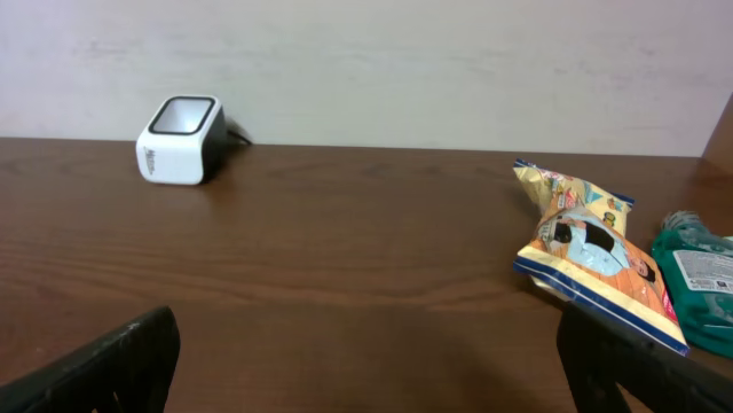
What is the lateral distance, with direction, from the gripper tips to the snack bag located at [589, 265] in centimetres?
16.9cm right, roughly.
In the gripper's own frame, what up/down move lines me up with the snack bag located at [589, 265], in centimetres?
Move the gripper 8.6cm down.
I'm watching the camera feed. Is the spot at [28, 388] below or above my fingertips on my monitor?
In the picture, the spot at [28, 388] is below the fingertips.
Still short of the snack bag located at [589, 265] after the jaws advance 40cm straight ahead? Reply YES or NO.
NO
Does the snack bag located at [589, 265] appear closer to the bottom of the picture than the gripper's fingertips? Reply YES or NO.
NO.
